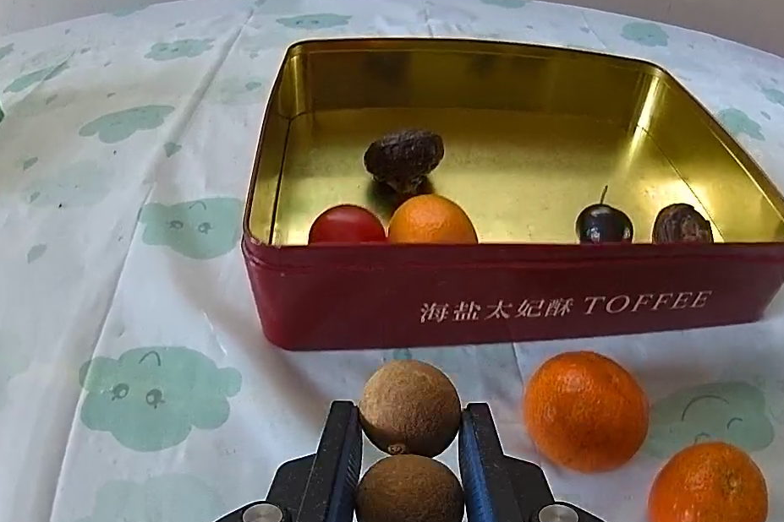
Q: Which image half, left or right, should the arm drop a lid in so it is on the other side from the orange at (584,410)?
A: left
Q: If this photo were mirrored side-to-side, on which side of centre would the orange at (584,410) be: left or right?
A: left
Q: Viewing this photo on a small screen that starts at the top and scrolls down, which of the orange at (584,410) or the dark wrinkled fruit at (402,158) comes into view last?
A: the orange
